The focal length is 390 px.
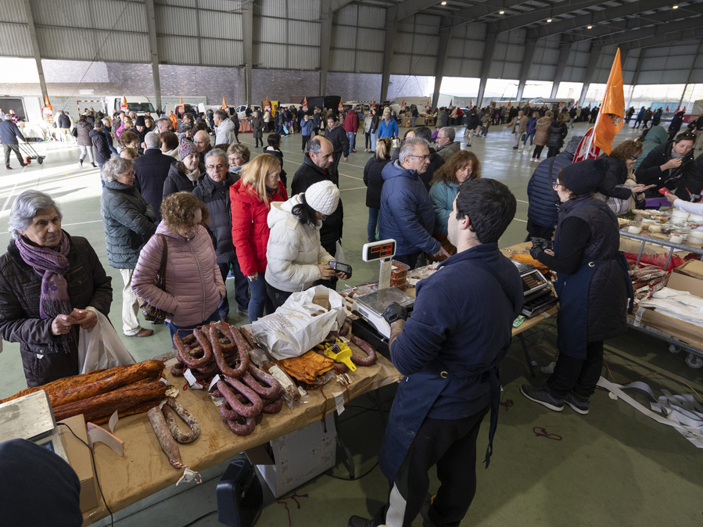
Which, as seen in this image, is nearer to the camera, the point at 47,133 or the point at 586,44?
the point at 47,133

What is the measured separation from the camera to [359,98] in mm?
29883

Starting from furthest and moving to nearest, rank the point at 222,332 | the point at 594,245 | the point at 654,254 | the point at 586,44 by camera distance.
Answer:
1. the point at 586,44
2. the point at 654,254
3. the point at 594,245
4. the point at 222,332

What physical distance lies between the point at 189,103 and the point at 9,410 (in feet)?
80.7

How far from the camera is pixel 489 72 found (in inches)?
1253

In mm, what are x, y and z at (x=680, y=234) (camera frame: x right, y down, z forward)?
(3748, -328, 4663)

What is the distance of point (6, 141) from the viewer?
448 inches

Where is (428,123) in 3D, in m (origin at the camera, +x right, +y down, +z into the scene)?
(5.13, -9.51, 26.92)

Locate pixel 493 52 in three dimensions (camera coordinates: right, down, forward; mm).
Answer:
(11150, -16678, 31473)

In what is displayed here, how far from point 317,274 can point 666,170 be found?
7067 mm

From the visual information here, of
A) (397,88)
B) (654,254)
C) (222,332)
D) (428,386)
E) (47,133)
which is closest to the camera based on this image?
(428,386)

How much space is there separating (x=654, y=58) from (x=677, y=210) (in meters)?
42.7

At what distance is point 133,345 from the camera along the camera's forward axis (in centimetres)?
384

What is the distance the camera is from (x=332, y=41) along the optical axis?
25.4 m

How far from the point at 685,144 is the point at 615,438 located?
5.46 m

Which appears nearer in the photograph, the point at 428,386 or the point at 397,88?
the point at 428,386

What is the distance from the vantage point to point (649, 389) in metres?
3.59

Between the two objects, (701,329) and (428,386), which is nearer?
(428,386)

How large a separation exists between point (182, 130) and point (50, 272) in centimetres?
813

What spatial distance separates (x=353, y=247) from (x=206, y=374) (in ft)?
15.4

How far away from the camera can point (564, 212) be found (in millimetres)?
2955

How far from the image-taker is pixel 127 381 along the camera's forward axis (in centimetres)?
191

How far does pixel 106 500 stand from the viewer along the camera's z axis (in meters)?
1.49
